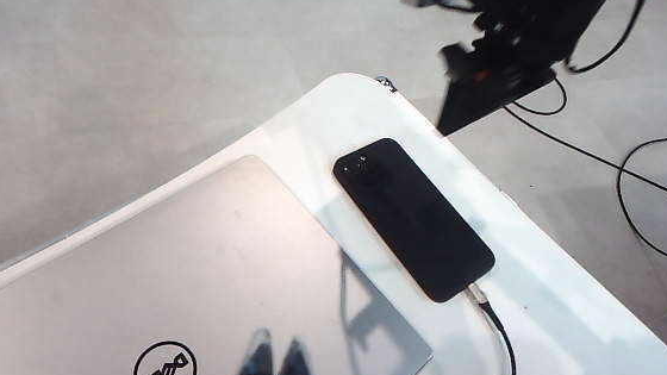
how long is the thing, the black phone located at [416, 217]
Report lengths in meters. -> I'd guess 0.161 m.
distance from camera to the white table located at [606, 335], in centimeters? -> 48.1 cm, roughly.
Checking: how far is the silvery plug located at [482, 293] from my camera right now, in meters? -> 0.472 m or so.
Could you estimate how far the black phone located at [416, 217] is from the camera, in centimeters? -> 49.6 cm, roughly.
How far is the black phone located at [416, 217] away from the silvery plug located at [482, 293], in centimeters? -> About 8.6 cm apart.
